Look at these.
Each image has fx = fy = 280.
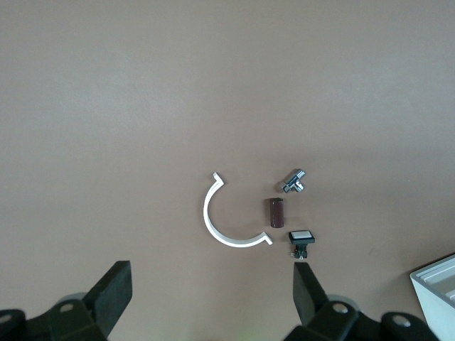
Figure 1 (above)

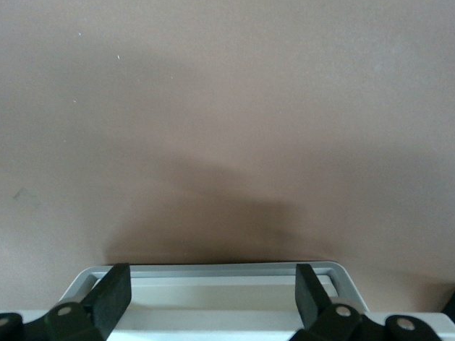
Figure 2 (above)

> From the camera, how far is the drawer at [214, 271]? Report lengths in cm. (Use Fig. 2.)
About 29.7 centimetres.
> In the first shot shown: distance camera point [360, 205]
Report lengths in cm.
Depth: 62.3 centimetres.
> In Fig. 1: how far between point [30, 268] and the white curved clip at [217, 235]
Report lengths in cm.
approx 43.2 centimetres
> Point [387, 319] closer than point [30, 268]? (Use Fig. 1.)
Yes.
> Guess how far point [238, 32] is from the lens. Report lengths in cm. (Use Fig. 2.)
About 22.8 centimetres.
